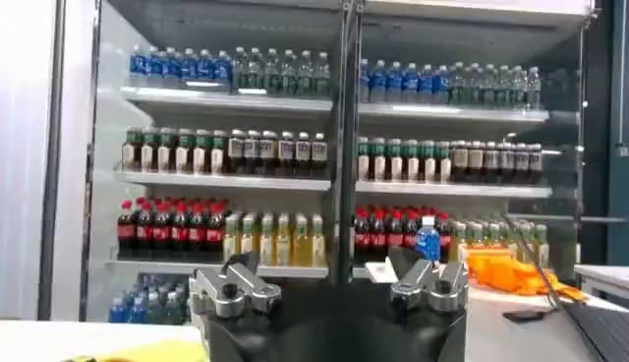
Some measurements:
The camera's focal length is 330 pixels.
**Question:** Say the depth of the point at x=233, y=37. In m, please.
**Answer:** around 1.596 m

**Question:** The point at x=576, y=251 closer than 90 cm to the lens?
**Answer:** no

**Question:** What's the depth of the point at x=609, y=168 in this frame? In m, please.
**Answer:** around 2.296 m

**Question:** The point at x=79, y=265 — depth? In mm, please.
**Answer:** around 1881 mm

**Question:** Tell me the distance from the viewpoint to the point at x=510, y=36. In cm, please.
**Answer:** around 143.9 cm

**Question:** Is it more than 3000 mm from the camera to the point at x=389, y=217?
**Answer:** no

